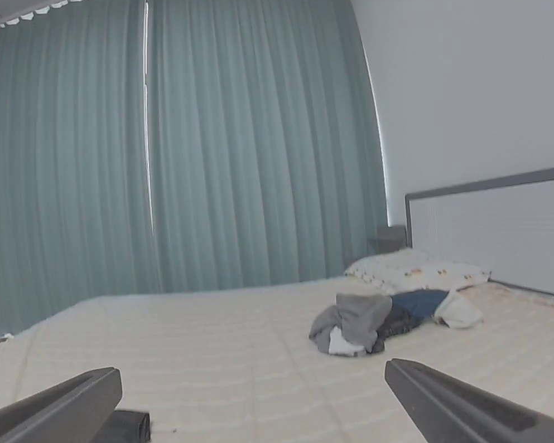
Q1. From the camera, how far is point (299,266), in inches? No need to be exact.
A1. 80 inches

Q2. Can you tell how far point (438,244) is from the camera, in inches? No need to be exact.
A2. 59 inches

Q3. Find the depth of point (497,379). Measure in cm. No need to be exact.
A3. 49 centimetres

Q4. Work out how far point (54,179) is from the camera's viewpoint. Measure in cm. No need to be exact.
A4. 179 centimetres

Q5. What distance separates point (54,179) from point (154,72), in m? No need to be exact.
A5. 1.11 metres

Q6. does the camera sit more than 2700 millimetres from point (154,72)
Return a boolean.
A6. false

